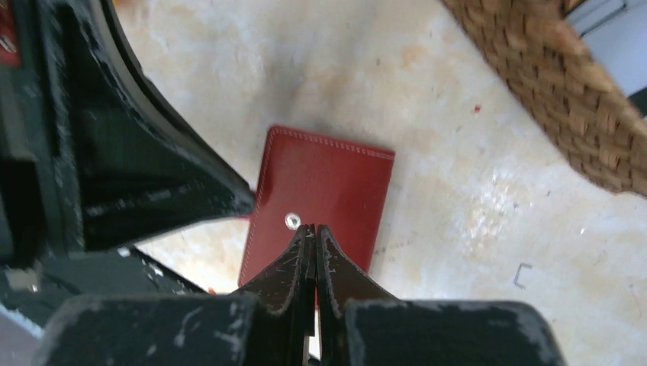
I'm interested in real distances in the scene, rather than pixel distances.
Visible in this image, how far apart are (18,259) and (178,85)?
6.11 inches

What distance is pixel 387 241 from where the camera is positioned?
0.209 m

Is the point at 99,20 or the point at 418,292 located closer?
the point at 99,20

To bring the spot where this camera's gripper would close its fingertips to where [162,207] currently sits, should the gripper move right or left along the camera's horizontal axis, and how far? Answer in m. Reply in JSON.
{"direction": "left", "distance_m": 0.067}

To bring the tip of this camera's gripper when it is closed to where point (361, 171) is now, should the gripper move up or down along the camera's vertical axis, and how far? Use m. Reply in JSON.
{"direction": "up", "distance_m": 0.029}

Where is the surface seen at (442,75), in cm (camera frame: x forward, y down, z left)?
(18.7, -6.3, -6.7)

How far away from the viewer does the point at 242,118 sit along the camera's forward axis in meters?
0.221

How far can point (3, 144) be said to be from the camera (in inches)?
3.81

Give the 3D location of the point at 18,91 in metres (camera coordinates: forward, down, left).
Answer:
(0.093, -0.027, 0.087)

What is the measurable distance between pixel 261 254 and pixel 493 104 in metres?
0.162

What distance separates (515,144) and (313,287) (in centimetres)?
14.8

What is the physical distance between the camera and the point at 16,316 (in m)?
0.297

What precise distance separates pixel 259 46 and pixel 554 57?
0.162m

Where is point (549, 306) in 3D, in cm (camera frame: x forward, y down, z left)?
(19.0, 7.1, -13.2)

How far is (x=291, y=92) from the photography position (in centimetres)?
21.0

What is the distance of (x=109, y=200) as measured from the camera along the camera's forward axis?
0.125m

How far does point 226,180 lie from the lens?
0.513ft

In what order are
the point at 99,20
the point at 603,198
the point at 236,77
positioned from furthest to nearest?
the point at 236,77 → the point at 603,198 → the point at 99,20

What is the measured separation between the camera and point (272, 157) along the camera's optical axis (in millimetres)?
200

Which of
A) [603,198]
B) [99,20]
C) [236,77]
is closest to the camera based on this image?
[99,20]

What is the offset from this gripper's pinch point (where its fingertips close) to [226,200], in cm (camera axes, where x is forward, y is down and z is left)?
(1.5, -1.3, 4.5)

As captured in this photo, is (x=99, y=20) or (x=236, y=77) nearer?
(x=99, y=20)

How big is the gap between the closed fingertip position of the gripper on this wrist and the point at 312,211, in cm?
4.9

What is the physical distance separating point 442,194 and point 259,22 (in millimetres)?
156

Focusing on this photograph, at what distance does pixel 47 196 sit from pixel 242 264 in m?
0.124

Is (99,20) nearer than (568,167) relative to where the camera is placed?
Yes

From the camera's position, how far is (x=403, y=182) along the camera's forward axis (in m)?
0.201
